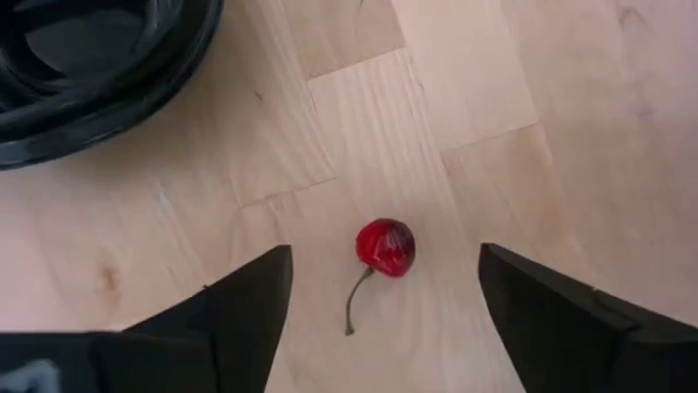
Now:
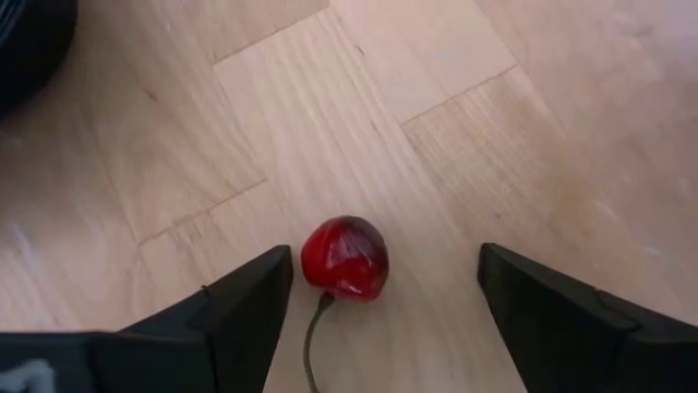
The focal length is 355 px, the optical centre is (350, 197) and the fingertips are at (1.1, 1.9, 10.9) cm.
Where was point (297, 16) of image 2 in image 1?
[378, 51]
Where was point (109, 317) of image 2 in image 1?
[216, 253]
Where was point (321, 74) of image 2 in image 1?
[389, 102]
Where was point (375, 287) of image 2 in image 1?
[403, 270]
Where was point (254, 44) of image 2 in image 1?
[342, 68]
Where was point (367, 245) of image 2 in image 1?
[403, 242]
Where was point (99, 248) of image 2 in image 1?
[213, 205]
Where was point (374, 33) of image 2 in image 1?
[436, 76]
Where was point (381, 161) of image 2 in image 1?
[421, 177]
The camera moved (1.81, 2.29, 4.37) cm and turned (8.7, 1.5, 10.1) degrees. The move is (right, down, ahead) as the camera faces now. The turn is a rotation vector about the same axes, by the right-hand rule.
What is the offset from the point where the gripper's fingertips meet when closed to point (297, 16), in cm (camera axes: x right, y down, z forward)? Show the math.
Match in image 1: (378, 51)
Lens distortion: small
With the camera's turn undone = (378, 51) rotated by (-8.7, -1.5, -10.1) degrees = (347, 109)
Parallax in y = 109 - 16 = 93 px
Pixels from centre = 109 - 197 = -88 px
Depth = (focal length × move down - pixels from centre × move ahead) / parallax = (355 × 2.29 - (-88) × 4.37) / 93 = (812.95 - (-384.56)) / 93 = 1197.51 / 93 = 12.9 cm
Right of the camera = (x - centre x) × depth / focal length = (297 - 350) × 12.9 / 355 = -1.9 cm
Down from the camera = (y - centre y) × depth / focal length = (16 - 197) × 12.9 / 355 = -6.6 cm
Offset = (right, down, depth) - fingertips = (-1.9, -6.6, 12.9) - (1.1, 1.9, 10.9) = (-3.0, -8.5, 2.0) cm
Between the fingers? no
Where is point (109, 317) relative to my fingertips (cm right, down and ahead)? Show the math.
Match in image 1: (216, 253)
Lens distortion: small
With the camera's turn undone = (216, 253) rotated by (-8.7, -1.5, -10.1) degrees = (217, 336)
Parallax in x = 217 - 109 = 108 px
Pixels from centre = 217 - 350 = -133 px
Depth = (focal length × move right - pixels from centre × move ahead) / parallax = (355 × 1.81 - (-133) × 4.37) / 108 = (642.55 - (-581.21)) / 108 = 1223.76 / 108 = 11.3 cm
Right of the camera ≈ -7.8 cm
Down from the camera ≈ 3.9 cm
Offset = (right, down, depth) - fingertips = (-7.8, 3.9, 11.3) - (1.1, 1.9, 10.9) = (-8.9, 2.0, 0.4) cm
Between the fingers? no
